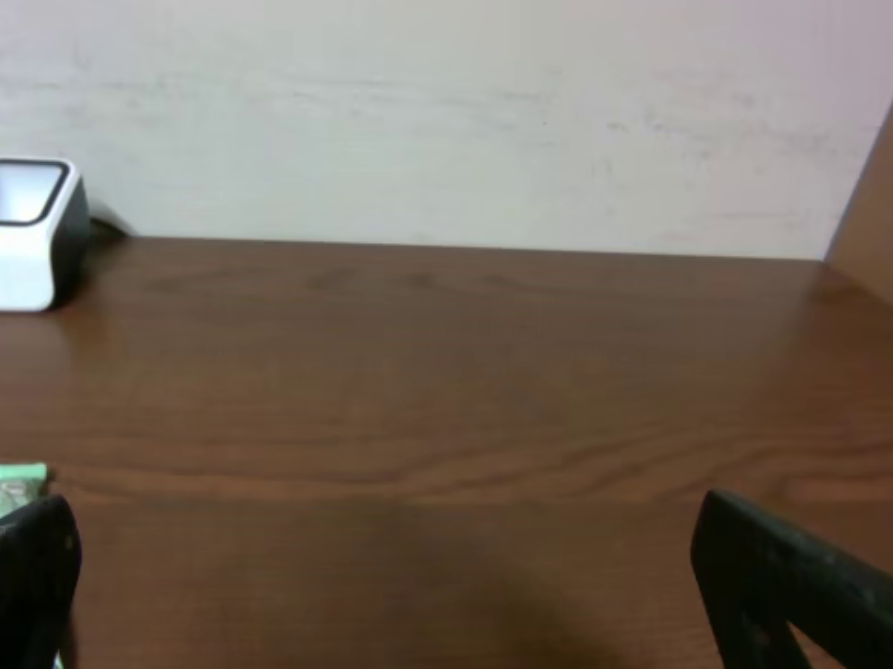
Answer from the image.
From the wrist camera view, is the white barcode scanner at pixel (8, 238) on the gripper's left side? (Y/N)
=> Y
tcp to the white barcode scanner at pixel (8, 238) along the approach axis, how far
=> The white barcode scanner at pixel (8, 238): 33.4cm.
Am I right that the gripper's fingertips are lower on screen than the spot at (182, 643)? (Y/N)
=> N.
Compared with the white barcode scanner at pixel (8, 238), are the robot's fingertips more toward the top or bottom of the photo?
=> The robot's fingertips are closer to the bottom edge than the white barcode scanner at pixel (8, 238).
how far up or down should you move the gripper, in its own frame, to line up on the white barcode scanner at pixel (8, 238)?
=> Go 4.3cm down.
